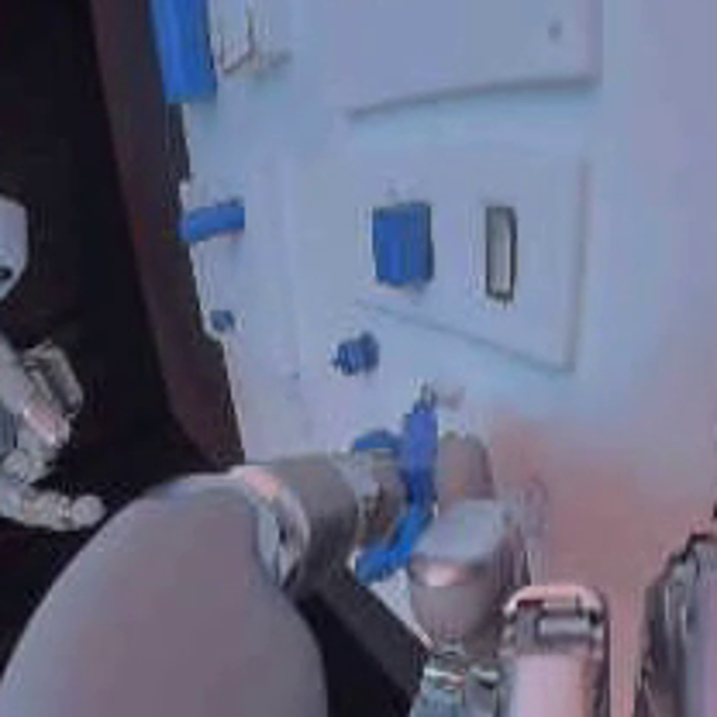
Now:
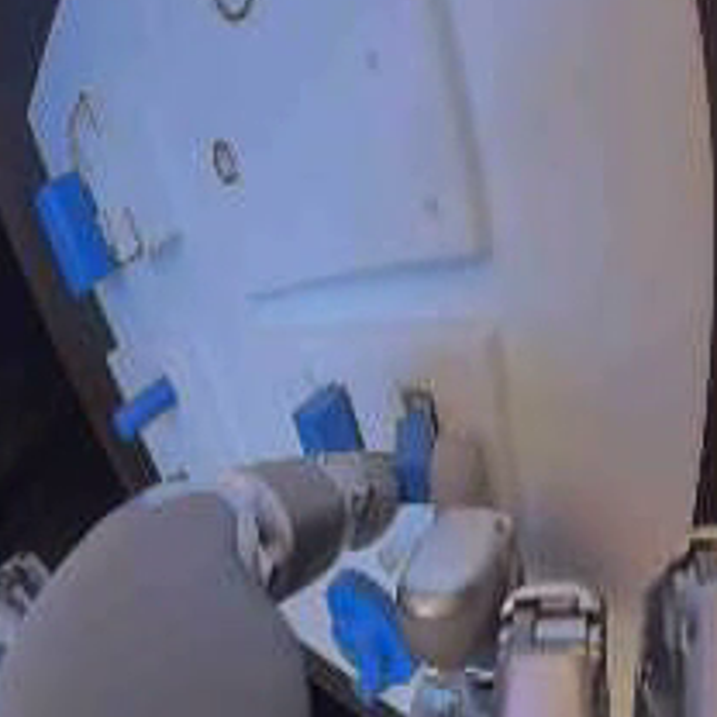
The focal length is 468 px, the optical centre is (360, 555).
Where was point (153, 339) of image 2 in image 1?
[233, 158]
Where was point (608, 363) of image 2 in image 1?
[691, 215]
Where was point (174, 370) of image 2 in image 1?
[248, 191]
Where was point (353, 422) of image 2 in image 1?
[427, 241]
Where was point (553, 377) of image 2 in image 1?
[636, 221]
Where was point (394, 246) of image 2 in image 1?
[510, 67]
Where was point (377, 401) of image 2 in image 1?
[459, 219]
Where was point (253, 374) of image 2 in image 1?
[331, 196]
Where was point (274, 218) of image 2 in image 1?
[396, 33]
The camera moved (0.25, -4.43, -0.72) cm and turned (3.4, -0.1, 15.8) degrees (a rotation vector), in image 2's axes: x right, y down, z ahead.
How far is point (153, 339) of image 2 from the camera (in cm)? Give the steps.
Same point in image 1: (233, 158)
Lens distortion: too large to triangulate
Depth ≈ 26.2 cm
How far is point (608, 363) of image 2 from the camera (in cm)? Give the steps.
Same point in image 1: (691, 215)
Lens distortion: too large to triangulate
Depth ≈ 9.6 cm
